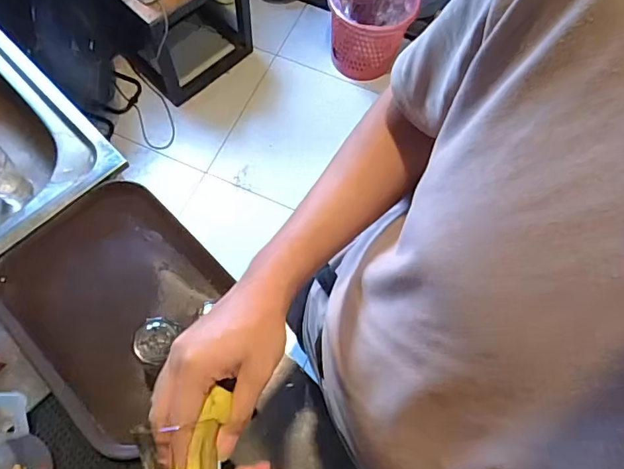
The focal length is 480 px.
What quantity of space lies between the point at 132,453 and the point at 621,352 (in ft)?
2.164

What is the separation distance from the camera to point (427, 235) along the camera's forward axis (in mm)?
294

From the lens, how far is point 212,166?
5.467 feet

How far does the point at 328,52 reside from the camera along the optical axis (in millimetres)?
1811

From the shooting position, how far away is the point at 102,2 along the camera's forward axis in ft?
4.876

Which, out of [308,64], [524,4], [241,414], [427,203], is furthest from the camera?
[308,64]

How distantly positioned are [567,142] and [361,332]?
0.745 feet

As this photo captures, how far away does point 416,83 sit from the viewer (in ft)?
1.207

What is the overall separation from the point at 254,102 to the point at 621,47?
1672 millimetres

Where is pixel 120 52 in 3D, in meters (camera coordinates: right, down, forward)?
(-0.682, -0.649, 1.653)

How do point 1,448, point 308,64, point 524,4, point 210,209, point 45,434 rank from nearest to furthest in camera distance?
point 524,4 < point 1,448 < point 45,434 < point 210,209 < point 308,64

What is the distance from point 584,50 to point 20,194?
3.246ft

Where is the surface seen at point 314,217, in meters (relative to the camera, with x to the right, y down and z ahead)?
(0.002, -0.015, 0.418)

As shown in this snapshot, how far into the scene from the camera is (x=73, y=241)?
31.73 inches

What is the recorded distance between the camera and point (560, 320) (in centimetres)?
23.3

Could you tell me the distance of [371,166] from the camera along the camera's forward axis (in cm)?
43.2

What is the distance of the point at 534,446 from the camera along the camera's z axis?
0.260 meters

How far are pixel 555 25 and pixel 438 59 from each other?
12.7cm

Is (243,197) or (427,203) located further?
(243,197)

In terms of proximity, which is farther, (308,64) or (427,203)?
(308,64)

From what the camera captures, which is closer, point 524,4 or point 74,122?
point 524,4

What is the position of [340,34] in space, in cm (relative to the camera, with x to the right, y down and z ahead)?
(9.6, -68.1, 159.6)

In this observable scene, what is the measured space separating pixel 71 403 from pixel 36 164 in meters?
0.531
